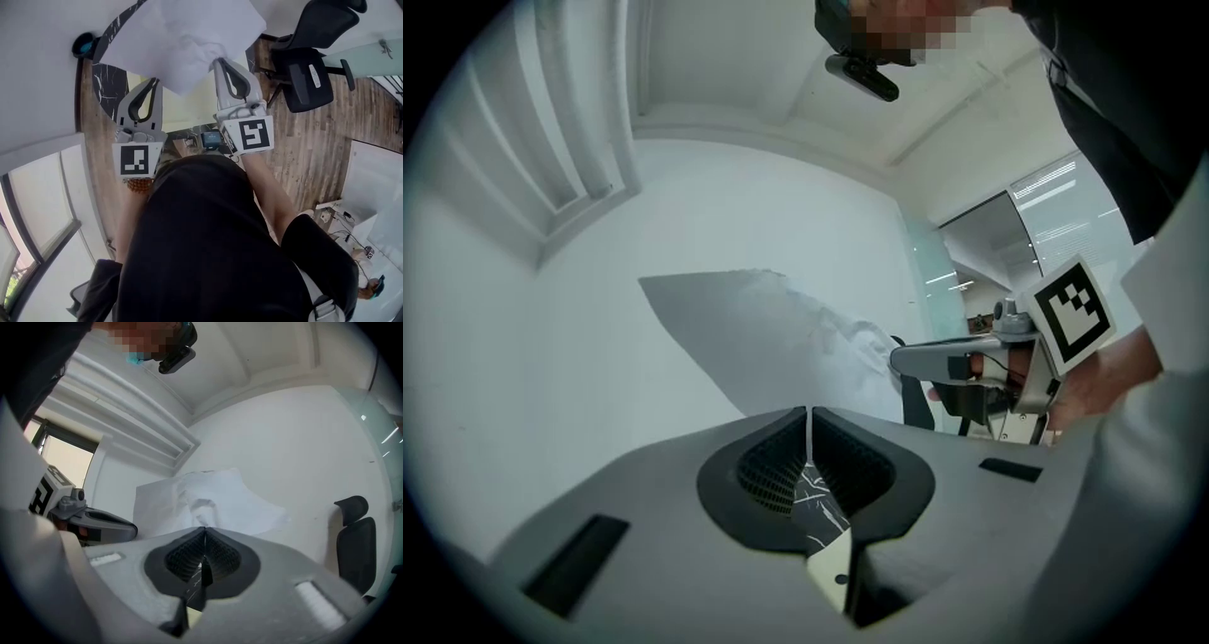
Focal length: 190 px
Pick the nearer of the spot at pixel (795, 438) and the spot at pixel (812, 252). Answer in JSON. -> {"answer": "spot at pixel (795, 438)"}
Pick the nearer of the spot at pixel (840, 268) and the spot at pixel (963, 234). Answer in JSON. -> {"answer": "spot at pixel (840, 268)"}
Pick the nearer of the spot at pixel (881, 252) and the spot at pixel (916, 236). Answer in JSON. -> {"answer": "spot at pixel (881, 252)"}
